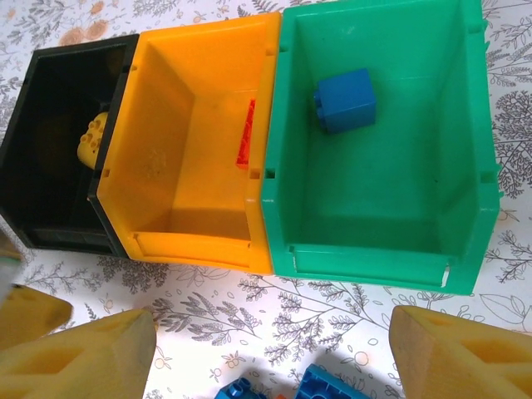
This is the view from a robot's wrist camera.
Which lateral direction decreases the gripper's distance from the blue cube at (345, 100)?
right

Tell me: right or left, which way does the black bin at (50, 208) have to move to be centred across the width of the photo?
right

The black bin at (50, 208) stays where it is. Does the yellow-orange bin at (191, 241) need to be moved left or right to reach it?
left

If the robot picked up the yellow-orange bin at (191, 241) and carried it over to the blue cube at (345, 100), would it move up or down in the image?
up

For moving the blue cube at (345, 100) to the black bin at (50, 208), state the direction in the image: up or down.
down

